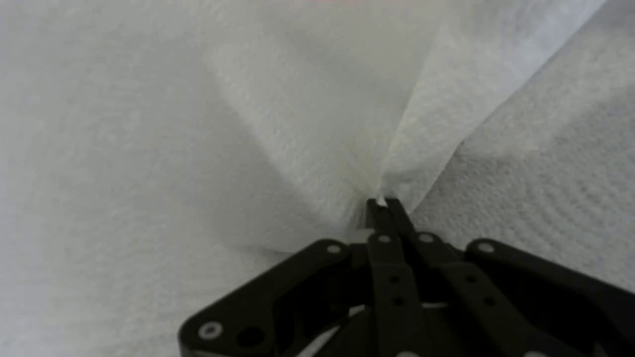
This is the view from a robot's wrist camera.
Question: the camera and the surface at column 197, row 340 less than 6.5 inches apart? (yes/no)
Answer: Yes

Question: I need to know: is the surface at column 463, row 165 over 5 inches from the camera? (yes/no)
Answer: Yes

Question: The surface at column 268, row 327 — depth, in inches? Leave out the unit.
Answer: 3.4

Question: I need the actual distance from the surface at column 422, row 327 to the surface at column 484, row 304, not the on-screen one. Give it in inches. Leave out the unit.
Answer: 0.8

